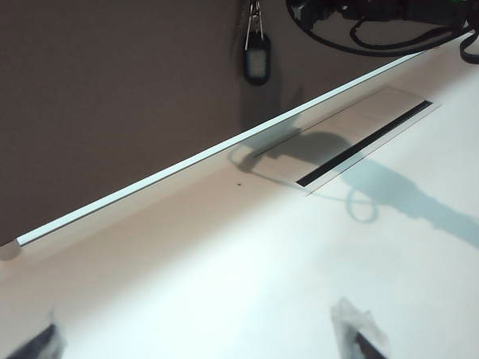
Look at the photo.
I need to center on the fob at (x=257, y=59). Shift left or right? Right
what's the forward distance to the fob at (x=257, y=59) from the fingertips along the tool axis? Approx. 438 millimeters
